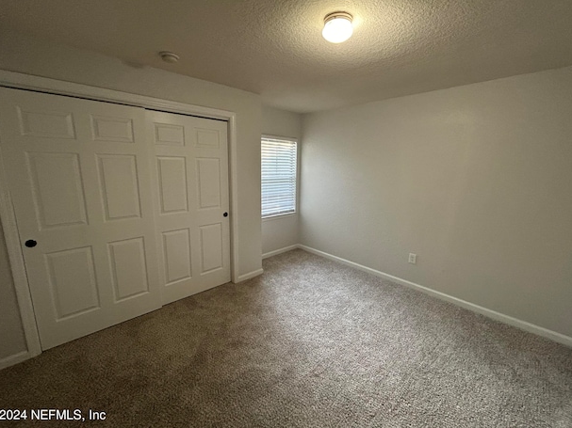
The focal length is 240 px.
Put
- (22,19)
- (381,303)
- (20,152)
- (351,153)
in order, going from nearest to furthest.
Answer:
(22,19) → (20,152) → (381,303) → (351,153)

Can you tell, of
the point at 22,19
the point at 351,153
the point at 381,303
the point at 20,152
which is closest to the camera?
the point at 22,19

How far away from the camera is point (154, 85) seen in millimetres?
2137

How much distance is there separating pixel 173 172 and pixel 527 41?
2932 millimetres

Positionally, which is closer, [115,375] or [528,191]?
[115,375]

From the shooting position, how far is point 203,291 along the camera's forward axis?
2.84 metres

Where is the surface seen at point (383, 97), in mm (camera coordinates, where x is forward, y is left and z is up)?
(2818, -1178, 1415)

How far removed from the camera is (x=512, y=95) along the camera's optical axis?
2.06 metres

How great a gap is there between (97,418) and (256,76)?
9.11ft

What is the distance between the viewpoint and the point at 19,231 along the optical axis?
68.2 inches

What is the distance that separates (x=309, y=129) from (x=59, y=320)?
3665mm

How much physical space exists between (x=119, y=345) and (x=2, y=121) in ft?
5.95

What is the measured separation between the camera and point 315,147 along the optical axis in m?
3.81

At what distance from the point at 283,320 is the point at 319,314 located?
38cm

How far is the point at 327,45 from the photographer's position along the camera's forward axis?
1633 mm

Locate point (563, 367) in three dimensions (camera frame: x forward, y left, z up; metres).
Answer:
(1.77, -2.10, -1.16)

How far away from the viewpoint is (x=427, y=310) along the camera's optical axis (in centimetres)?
249

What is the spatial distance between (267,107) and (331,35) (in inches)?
87.9

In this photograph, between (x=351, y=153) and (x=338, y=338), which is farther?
(x=351, y=153)

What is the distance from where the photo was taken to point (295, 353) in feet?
6.29

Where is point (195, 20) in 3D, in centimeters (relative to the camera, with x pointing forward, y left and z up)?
(140, 53, 115)

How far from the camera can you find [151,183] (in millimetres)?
2269

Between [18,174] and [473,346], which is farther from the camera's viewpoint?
[473,346]
